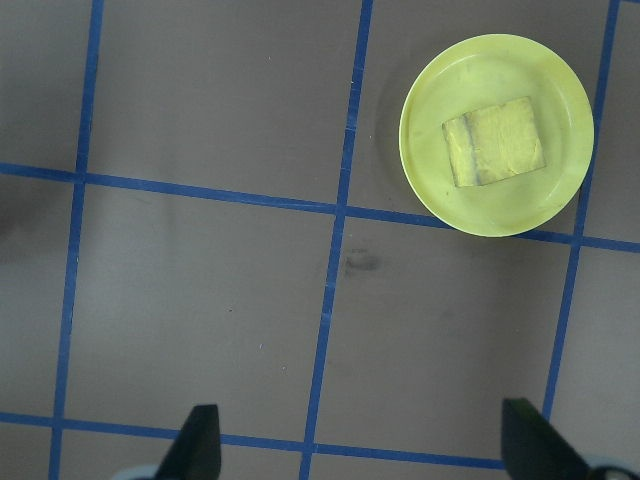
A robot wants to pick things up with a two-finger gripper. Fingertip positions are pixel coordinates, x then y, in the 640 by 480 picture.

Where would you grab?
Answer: [[475, 97], [503, 190]]

